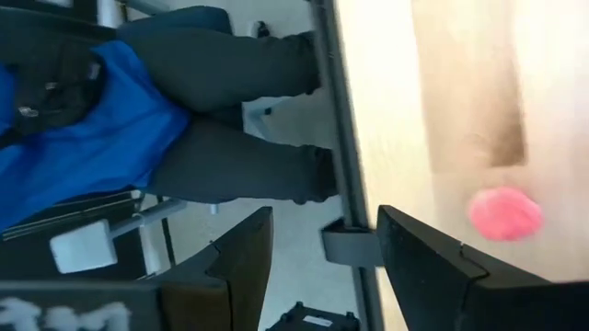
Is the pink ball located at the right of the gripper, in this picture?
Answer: yes
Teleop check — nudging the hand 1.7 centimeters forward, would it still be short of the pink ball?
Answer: yes
